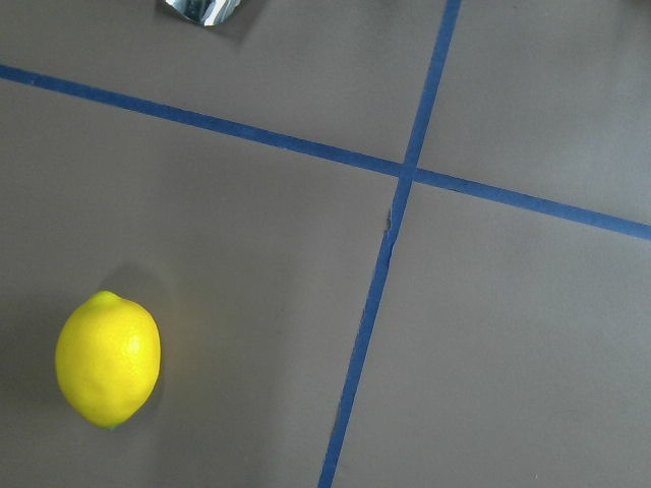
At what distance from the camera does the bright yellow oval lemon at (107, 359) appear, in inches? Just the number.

11.7

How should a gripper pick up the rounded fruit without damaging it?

Close the fingers gently around its middle and use only enough force to keep it from slipping.

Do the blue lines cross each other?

Yes, the two blue lines cross each other.

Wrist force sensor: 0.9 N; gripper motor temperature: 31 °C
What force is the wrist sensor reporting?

The wrist sensor is reporting a force of 0.9 N.

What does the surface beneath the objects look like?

It is a flat, plain grey surface marked with strips.

